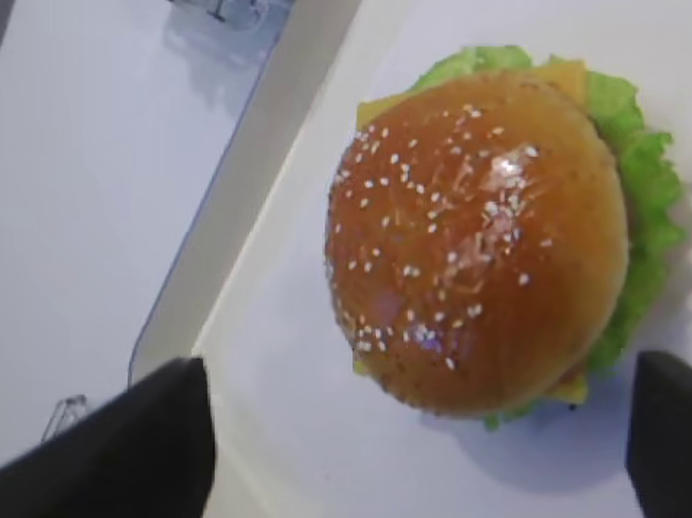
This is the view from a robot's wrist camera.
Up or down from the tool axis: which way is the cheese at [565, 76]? Up.
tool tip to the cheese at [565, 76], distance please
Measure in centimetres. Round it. 11 centimetres.
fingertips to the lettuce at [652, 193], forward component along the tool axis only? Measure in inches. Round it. 3 inches.
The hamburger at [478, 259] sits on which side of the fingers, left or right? Right.
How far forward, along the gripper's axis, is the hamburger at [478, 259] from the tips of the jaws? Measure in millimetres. 46 millimetres.
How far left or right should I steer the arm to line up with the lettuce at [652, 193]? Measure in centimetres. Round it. 7 centimetres right.
